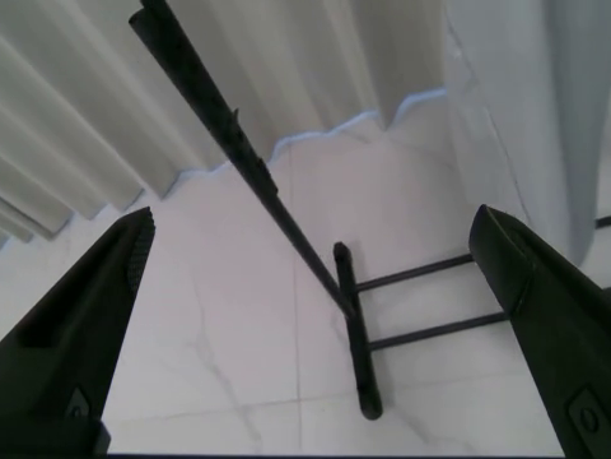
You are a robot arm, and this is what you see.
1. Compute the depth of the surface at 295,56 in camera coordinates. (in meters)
Estimated at 1.137 m.
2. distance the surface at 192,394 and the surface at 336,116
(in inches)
I get 35.1 in.
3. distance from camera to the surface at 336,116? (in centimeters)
Depth: 130.1 cm.
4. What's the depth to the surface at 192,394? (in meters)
Maybe 0.971 m.
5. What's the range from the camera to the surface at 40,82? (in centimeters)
Around 107.1 cm.
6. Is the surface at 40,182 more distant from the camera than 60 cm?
Yes.
